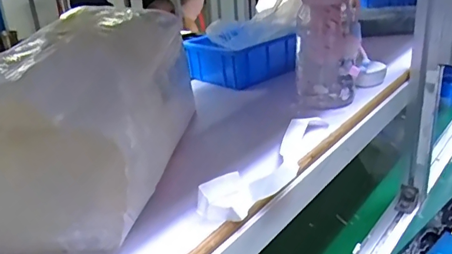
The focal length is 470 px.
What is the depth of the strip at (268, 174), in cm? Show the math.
Edge pixels: (200, 215), (328, 124)
Physical size ≈ 16.1 cm
Size in the image = √((328 - 200)² + (215 - 124)²) = 157 px
Depth = focal length · physical size / size in the image = 470 · 16.1 / 157 = 48.2 cm
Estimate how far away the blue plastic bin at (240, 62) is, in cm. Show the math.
Edge pixels: (187, 61), (295, 59)
Physical size ≈ 17.9 cm
Size in the image = √((295 - 187)² + (61 - 59)²) = 108 px
Depth = focal length · physical size / size in the image = 470 · 17.9 / 108 = 77.9 cm
